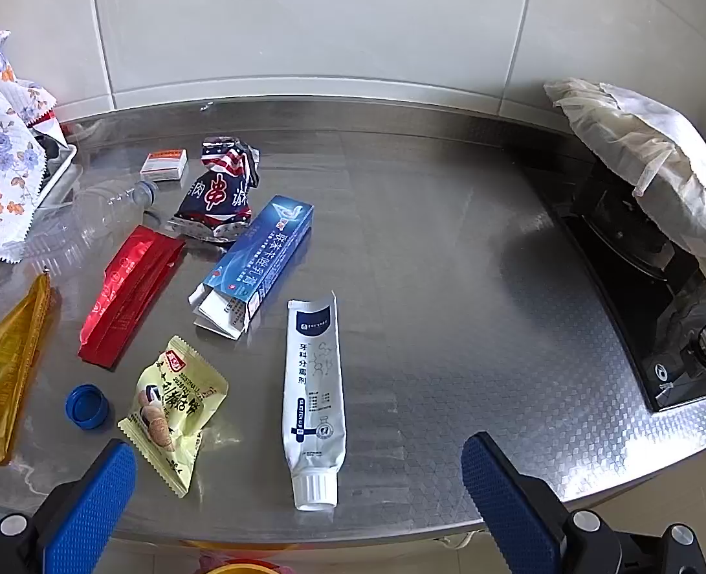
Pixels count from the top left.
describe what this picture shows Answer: A robot gripper's view of a metal countertop scattered with snack packets, small boxes, a tube and a clear plastic bottle, with a black stove partly covered by a whitish cloth or bag on the right.
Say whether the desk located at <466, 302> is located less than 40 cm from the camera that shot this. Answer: Yes
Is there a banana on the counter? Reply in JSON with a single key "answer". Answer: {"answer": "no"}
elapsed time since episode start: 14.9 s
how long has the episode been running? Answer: 14.9 s
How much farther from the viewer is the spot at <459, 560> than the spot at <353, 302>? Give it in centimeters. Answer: 45.4 cm
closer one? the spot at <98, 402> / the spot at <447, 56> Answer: The spot at <98, 402>
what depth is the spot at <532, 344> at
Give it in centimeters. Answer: 32.6 cm
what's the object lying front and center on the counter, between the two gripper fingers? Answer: It's a white tube with a white cap and dark blue printing.
